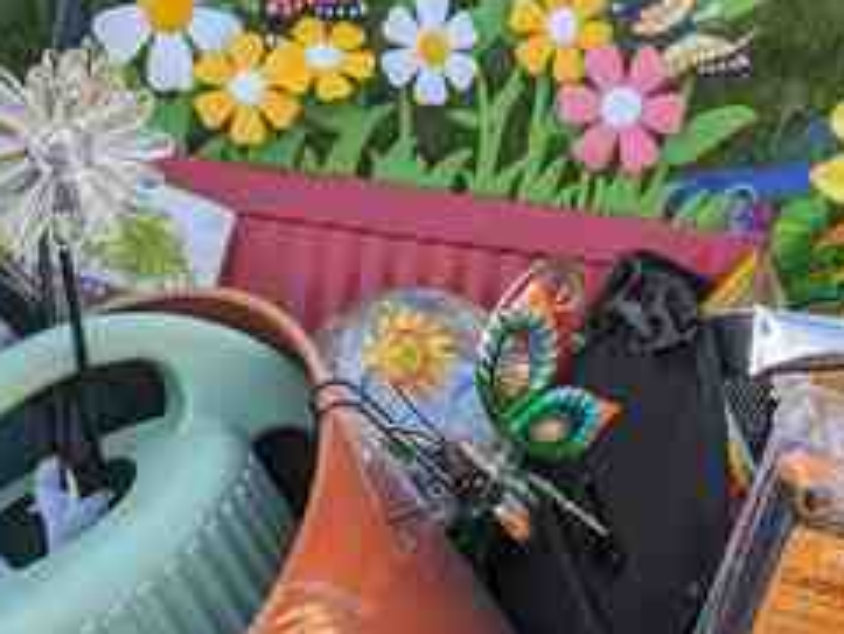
> How far is the pink plastic planter from where the picture was taken?
[A] 2.69m
[B] 1.28m
B
